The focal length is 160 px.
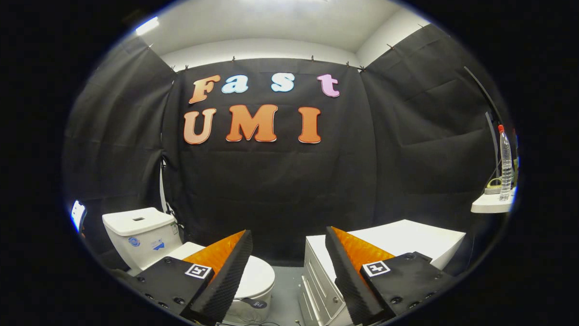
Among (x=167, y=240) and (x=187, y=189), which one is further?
(x=187, y=189)

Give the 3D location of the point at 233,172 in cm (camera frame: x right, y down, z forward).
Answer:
(-41.0, 7.7, 110.7)

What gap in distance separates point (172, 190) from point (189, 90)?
43.37 inches

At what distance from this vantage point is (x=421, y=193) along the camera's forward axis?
2.391 feet

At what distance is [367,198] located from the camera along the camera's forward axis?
1095 millimetres

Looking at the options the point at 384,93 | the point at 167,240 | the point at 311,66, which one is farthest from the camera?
the point at 311,66

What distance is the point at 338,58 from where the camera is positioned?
4.008 feet

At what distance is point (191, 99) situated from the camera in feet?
3.759

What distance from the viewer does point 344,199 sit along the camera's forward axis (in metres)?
1.102

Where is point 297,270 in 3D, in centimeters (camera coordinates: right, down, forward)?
(6.5, 97.3, 97.0)

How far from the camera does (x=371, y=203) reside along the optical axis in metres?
1.092

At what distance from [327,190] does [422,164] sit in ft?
2.345

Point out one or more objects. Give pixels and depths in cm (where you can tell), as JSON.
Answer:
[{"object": "grey floor", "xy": [287, 289]}, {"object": "white cabinet", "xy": [410, 238], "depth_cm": 39.5}, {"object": "small white shelf", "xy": [489, 202]}, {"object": "clear water bottle", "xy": [505, 162]}]

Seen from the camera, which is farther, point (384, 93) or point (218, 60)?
point (218, 60)

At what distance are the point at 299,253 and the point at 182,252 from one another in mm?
922

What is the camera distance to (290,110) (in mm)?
1131

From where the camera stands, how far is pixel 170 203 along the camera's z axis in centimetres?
114.5

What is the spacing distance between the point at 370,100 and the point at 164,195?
2.127m
